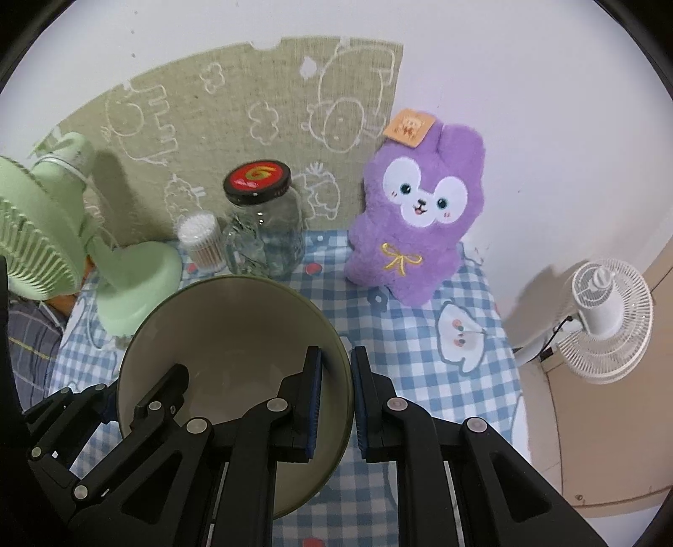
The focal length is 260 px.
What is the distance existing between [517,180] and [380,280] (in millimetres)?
274

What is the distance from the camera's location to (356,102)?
0.756ft

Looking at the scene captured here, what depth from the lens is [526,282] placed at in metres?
0.514

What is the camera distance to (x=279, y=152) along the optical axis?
0.279 metres

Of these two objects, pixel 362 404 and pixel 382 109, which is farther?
pixel 382 109

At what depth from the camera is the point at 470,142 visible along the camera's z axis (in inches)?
8.43

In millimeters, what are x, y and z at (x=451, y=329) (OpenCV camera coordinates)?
(146, 50, 298)

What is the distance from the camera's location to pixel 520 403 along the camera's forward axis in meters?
0.233

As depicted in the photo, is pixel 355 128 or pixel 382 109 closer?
pixel 382 109

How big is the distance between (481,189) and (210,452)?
309mm

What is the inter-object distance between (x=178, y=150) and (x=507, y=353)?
1.626 ft

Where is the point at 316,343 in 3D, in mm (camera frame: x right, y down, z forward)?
(-9, 27, 128)

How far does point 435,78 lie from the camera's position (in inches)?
7.80

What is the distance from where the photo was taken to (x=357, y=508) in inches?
7.23

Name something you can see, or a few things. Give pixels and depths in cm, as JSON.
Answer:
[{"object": "checked tablecloth", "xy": [421, 337], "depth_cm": 29.4}]

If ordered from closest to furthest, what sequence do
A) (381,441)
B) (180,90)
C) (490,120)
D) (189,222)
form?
(381,441) < (180,90) < (490,120) < (189,222)

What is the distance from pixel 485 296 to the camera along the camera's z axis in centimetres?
32.9

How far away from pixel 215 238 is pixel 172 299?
0.660ft
